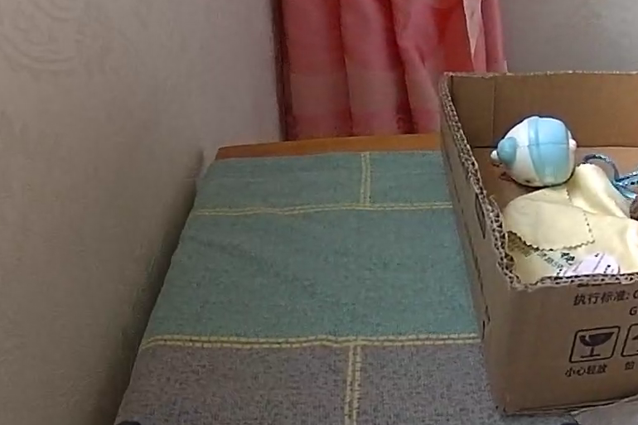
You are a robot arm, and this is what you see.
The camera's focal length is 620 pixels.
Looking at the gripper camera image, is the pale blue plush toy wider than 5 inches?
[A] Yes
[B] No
B
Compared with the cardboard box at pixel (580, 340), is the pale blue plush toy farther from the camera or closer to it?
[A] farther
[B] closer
A
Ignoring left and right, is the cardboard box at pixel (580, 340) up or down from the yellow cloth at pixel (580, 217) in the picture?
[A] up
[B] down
B
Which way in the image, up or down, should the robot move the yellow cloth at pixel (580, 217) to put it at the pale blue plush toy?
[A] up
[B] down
A
